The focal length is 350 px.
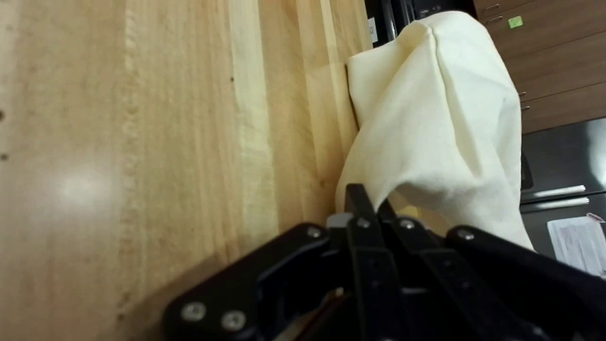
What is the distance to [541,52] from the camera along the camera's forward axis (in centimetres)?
253.9

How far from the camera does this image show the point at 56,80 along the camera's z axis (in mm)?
89

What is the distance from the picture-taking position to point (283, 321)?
0.107 m

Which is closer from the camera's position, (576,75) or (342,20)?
(342,20)

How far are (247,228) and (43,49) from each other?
0.291ft

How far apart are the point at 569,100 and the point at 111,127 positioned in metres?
3.023

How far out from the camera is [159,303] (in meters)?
0.099

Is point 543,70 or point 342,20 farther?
point 543,70

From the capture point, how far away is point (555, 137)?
224.7cm

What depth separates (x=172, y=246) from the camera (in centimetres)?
10.9

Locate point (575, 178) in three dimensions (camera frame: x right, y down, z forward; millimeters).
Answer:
(1685, 43, 2155)

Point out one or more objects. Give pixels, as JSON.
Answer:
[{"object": "cloth", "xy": [436, 123]}]

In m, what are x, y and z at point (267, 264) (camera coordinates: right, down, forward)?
(-0.011, 0.027, 0.101)

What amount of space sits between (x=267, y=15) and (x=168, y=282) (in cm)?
16.8

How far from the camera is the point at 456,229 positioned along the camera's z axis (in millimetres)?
123

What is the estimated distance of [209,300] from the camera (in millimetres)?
87

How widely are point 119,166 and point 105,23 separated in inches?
1.80

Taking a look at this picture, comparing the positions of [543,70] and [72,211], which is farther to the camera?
[543,70]
